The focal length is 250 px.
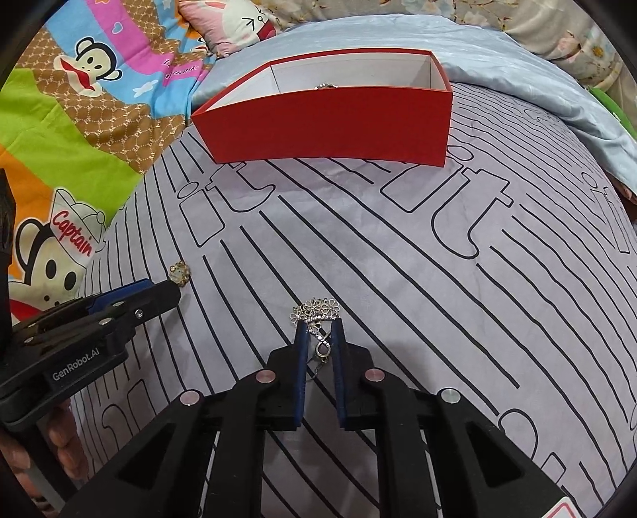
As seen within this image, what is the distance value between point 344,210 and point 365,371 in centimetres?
11.4

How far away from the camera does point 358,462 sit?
0.298ft

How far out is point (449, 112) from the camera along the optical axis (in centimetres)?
12.4

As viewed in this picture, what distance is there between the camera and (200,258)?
0.567 feet

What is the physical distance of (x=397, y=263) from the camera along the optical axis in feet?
0.454

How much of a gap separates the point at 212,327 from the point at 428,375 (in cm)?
12.8

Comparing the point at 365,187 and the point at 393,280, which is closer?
the point at 393,280

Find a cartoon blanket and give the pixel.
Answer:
(60, 120)

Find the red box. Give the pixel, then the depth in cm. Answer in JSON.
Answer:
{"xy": [331, 116], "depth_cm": 15.7}

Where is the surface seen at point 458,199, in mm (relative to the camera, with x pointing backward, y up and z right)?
(-150, 49, 98)

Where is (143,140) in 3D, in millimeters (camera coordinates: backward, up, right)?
(-347, 252, -349)

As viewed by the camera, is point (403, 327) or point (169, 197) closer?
point (403, 327)

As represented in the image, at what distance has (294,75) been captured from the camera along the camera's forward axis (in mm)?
275

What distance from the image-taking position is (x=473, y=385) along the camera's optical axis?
0.315 ft

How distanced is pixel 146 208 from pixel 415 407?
307mm

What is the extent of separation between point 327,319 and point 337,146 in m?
0.137

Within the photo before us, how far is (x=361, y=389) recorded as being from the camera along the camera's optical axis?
73mm

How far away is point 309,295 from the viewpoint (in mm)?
141

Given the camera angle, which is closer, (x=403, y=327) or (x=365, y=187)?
(x=403, y=327)
